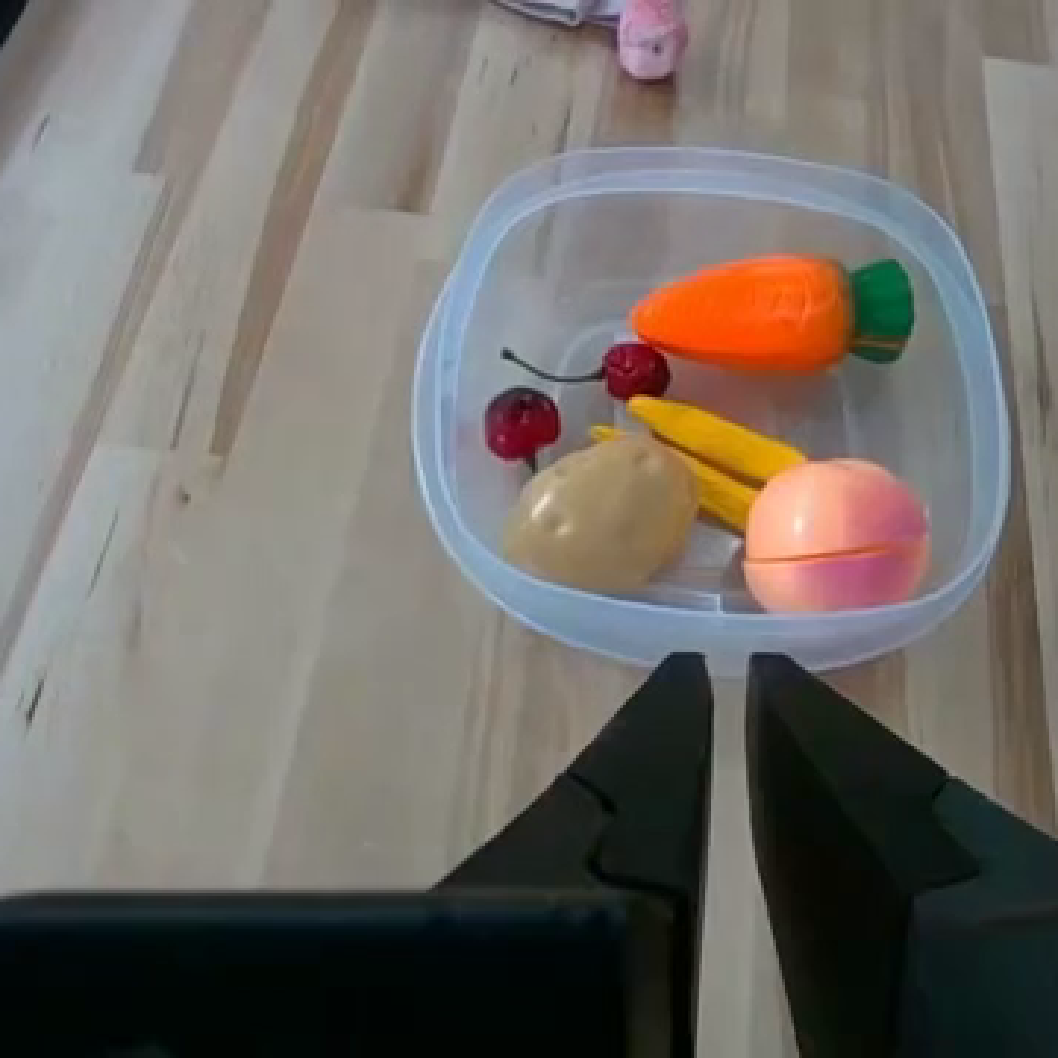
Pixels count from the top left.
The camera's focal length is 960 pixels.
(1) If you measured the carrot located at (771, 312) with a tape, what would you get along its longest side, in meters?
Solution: 0.091 meters.
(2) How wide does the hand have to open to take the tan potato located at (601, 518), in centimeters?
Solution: 4.8 centimeters.
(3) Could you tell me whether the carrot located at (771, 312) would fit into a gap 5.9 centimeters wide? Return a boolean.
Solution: True
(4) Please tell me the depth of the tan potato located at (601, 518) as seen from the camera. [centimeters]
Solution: 27.2 centimeters.
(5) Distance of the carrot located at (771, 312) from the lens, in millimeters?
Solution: 305 millimeters.
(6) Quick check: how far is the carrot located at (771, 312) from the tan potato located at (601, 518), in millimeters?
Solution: 91 millimeters.
